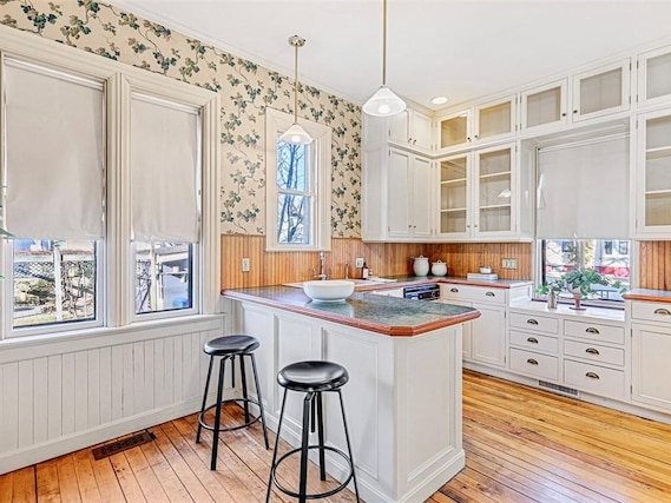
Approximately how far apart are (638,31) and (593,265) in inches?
76.9

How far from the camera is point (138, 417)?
8.24 ft

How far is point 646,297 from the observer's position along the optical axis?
2.62 meters

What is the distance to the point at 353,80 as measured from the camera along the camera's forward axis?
3478 mm

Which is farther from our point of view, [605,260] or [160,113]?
[605,260]

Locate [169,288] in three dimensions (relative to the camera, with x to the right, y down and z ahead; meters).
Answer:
(-1.26, 0.28, 2.78)

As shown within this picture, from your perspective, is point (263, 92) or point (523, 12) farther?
point (263, 92)

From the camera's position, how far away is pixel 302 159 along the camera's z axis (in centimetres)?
358

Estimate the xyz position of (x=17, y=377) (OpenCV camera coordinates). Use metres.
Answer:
(-1.79, 0.71, 2.09)

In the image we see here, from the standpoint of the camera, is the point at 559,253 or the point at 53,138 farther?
the point at 559,253

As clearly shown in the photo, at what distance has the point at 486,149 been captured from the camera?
3.87m

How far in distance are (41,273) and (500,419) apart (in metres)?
3.21

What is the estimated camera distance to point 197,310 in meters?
2.87

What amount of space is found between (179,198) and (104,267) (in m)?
0.70

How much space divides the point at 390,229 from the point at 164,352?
239 centimetres

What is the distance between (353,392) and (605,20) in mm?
3034

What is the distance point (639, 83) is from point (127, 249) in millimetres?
4046

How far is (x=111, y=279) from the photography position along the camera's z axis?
243cm

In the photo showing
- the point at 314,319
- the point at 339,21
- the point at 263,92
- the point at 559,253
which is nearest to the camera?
the point at 314,319

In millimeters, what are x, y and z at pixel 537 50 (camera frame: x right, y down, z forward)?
(1624, -1624, 2921)

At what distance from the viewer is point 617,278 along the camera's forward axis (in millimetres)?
3323

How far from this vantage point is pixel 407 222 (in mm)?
4051

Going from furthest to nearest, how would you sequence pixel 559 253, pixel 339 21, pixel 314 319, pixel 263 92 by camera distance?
pixel 559 253 → pixel 263 92 → pixel 339 21 → pixel 314 319
